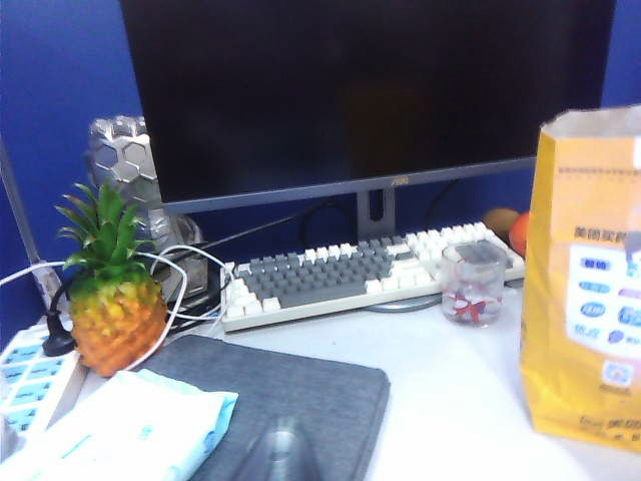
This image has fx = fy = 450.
Q1. Can you tell how far the spot at pixel column 316, row 394 is from the camera in millimeters? Number only.
A1. 451

Q2. Can you tell how far the spot at pixel column 541, row 67 is from the camera in millimeters? Number only.
A2. 610

Q3. Can you tell how far the spot at pixel column 86, row 349 is from the camera in millimeters? Number only.
A3. 511

Q4. Can you tell how far the spot at pixel column 127, row 435 is from the camera in millimeters? Number only.
A4. 360

Q5. Can you tell how far the spot at pixel column 311, row 333 is from the camera in millimeters? Number only.
A5. 592

Q6. Can you tell how far the spot at pixel column 299, row 32 is from the camera in millimeters? Number only.
A6. 527

Q7. The spot at pixel column 316, row 394 to the spot at pixel column 311, row 333, how far in millimeters? Number only.
A7. 145

Q8. Let me know whether the spot at pixel column 550, row 345 is farther from the camera than 220 mm. True or false?
A8. true

